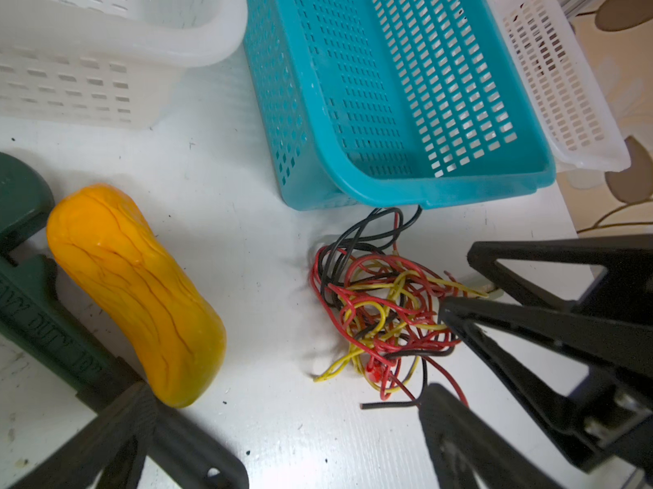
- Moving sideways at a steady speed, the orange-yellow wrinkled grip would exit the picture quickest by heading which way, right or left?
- left
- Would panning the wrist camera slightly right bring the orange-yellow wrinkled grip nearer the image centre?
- no
